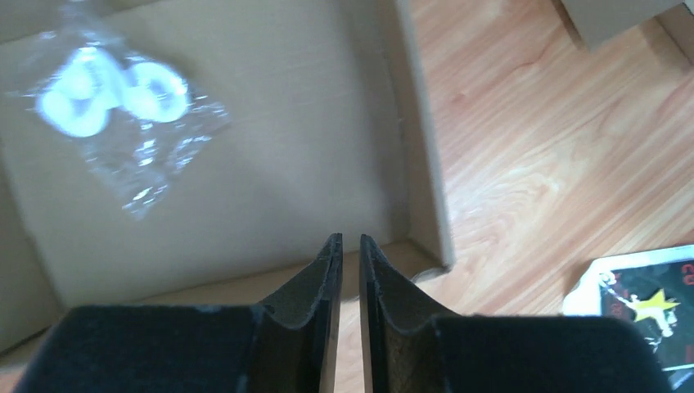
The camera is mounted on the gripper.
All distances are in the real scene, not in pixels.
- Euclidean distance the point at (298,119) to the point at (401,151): 72 millimeters
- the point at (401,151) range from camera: 241 millimeters
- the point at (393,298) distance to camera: 82 millimeters
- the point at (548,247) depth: 258 millimeters
